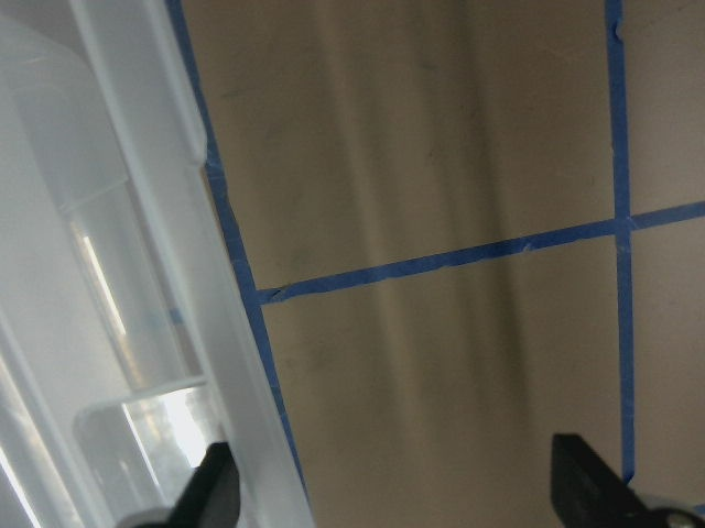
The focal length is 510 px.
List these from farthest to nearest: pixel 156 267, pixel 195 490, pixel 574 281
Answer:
pixel 574 281 > pixel 156 267 > pixel 195 490

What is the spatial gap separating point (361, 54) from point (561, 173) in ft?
0.454

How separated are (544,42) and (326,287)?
191 millimetres

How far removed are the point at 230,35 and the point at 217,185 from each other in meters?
0.082

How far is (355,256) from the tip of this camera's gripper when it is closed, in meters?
0.167

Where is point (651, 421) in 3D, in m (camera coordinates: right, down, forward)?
(0.210, 0.116, 0.365)

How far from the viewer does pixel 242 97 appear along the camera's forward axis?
0.283m

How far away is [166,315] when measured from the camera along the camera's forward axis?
0.312 metres

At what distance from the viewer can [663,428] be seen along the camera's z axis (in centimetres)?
36.7

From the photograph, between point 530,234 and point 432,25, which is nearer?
point 432,25

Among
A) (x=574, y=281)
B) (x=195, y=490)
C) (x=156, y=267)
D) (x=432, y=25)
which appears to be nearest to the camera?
(x=195, y=490)

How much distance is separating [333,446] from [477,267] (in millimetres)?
157

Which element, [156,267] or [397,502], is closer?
[156,267]

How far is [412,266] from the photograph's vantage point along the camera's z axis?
31.9cm

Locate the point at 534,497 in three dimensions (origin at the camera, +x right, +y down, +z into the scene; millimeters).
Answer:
(130, 176, 376)

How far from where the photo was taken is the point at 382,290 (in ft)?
1.055

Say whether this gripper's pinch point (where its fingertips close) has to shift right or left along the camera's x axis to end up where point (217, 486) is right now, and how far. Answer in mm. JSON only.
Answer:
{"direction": "left", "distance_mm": 44}

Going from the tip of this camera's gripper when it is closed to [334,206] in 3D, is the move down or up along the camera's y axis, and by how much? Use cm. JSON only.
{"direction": "up", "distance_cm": 9.3}

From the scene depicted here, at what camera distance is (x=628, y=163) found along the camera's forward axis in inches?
12.22

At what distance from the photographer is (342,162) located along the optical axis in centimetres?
29.7

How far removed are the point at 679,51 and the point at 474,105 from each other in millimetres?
123

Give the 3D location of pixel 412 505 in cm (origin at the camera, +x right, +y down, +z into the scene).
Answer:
(3.9, 17.8, 37.0)

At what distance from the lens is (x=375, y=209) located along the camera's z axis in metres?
0.307

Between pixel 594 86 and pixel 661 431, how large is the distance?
0.251 m

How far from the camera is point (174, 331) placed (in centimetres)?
31.5

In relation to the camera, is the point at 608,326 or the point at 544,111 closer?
the point at 544,111

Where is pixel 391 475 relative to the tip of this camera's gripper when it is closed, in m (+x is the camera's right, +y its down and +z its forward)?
(0.012, 0.093, 0.201)
